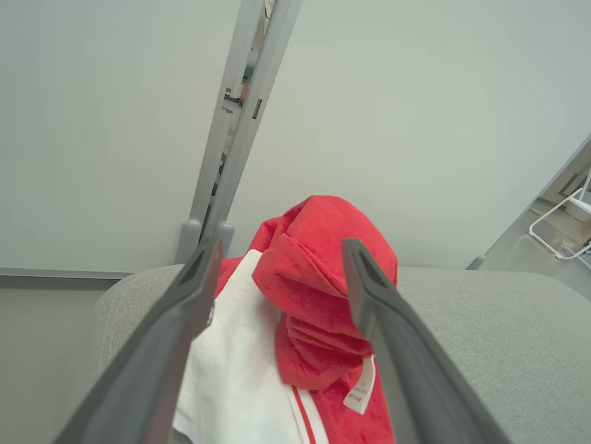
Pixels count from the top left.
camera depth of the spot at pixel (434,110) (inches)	26.2
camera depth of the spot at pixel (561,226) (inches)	124.2
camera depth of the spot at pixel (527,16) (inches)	23.7
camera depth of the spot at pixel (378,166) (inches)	27.7
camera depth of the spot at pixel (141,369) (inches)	2.4
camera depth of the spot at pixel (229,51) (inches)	18.1
